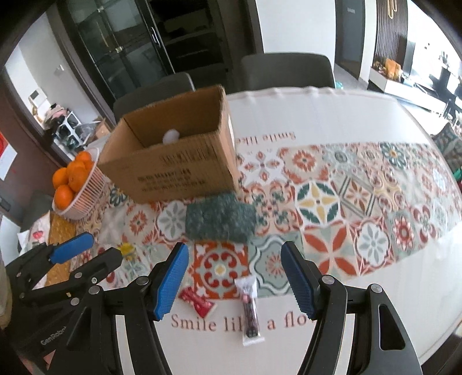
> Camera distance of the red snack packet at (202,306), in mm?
Approximately 233 mm.
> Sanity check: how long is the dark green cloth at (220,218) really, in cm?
Approximately 12.2 cm.
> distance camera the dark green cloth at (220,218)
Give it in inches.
Approximately 11.5 in.
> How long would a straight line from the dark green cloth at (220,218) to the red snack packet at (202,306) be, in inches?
Approximately 5.8 in.
